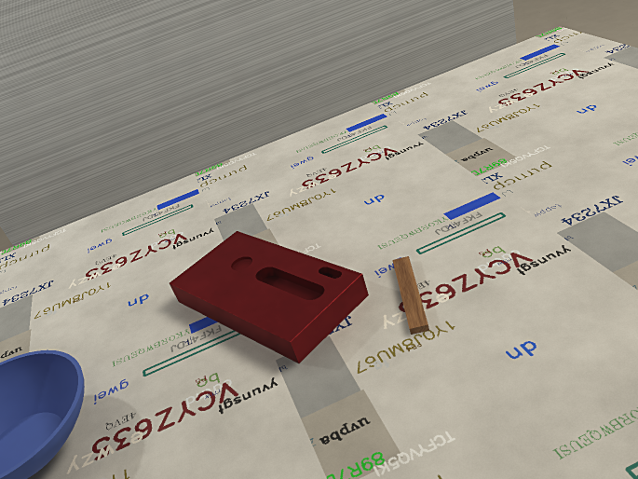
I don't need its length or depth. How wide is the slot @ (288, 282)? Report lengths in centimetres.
2
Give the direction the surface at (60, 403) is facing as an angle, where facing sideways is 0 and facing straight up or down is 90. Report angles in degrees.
49
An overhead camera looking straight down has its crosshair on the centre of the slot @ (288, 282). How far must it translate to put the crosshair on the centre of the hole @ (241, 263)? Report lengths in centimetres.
7
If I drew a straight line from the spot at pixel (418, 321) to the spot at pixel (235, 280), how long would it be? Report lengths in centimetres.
19
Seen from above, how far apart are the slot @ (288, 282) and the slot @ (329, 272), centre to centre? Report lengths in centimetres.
4
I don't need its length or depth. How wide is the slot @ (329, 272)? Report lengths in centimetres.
1
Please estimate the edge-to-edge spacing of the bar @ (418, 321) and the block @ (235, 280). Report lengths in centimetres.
3
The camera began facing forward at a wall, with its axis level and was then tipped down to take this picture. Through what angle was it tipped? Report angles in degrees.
33
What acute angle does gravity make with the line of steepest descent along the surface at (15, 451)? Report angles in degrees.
90
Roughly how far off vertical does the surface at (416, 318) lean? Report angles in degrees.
90
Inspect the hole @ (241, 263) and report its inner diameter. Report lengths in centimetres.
2
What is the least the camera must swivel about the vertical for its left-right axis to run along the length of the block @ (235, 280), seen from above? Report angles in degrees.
42
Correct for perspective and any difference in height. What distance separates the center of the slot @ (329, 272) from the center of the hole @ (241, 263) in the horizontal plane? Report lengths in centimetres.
11
